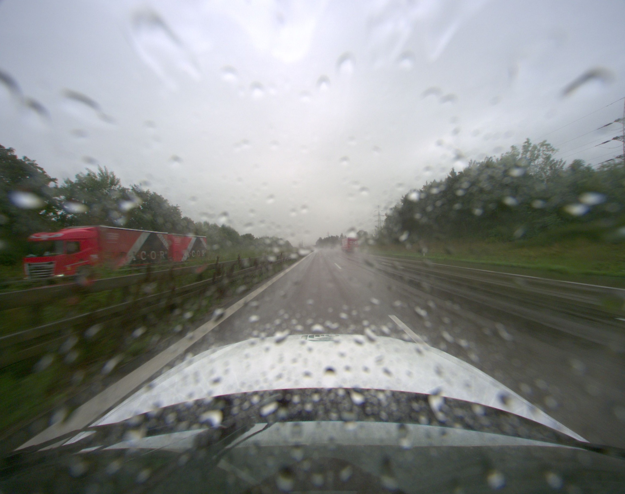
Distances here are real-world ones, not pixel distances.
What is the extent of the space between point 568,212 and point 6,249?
4806 centimetres

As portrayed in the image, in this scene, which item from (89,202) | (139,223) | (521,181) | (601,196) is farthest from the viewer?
(139,223)

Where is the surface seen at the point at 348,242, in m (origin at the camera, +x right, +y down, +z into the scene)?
(7.51, -0.76, 56.37)

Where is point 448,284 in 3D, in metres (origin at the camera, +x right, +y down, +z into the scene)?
(5.16, 1.49, 9.16)

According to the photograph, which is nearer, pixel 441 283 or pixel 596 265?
pixel 441 283

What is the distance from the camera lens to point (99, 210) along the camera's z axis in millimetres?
31900

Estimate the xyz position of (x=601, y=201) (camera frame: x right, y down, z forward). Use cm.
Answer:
(1975, -302, 1622)

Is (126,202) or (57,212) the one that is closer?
(57,212)

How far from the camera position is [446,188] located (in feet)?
119

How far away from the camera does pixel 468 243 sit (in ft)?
97.2

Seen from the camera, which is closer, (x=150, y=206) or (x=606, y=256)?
(x=606, y=256)

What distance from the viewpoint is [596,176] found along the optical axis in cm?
1689

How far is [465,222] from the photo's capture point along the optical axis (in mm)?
31564

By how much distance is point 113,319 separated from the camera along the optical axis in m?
3.37

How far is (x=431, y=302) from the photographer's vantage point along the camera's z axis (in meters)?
6.28

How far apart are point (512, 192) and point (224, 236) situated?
236 ft

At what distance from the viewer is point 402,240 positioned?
5312cm

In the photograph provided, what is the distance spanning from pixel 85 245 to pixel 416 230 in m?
48.2

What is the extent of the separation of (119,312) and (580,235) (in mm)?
26190

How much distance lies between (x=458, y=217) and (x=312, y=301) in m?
33.1

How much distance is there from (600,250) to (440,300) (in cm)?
1652

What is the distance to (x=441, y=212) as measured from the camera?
113 feet

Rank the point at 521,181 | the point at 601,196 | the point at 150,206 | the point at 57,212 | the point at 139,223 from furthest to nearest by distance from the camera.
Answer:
the point at 150,206
the point at 139,223
the point at 57,212
the point at 521,181
the point at 601,196
